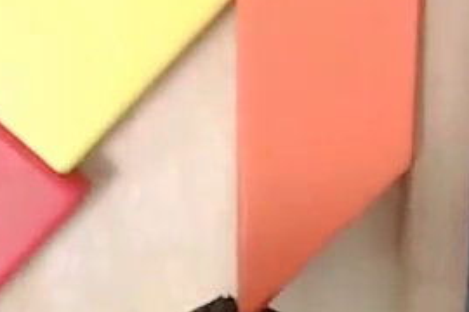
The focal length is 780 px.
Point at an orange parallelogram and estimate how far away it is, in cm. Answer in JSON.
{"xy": [323, 45], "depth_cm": 11.2}
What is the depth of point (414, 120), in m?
0.12
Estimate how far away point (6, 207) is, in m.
0.12
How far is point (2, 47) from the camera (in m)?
0.11
